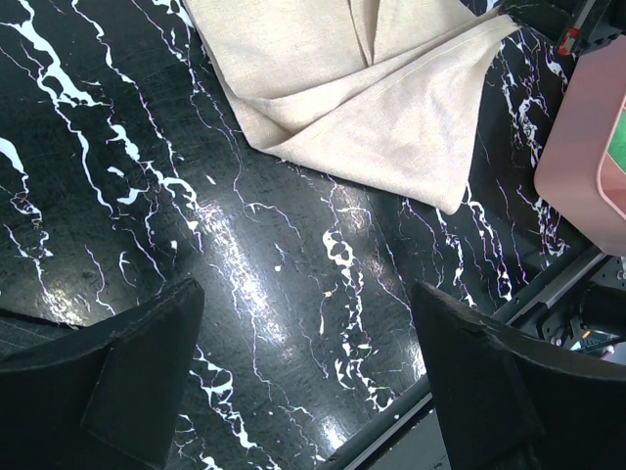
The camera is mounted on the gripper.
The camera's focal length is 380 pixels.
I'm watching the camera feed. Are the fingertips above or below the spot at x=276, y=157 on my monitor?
Below
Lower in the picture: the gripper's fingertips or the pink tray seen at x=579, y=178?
The gripper's fingertips
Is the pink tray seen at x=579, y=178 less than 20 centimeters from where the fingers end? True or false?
False
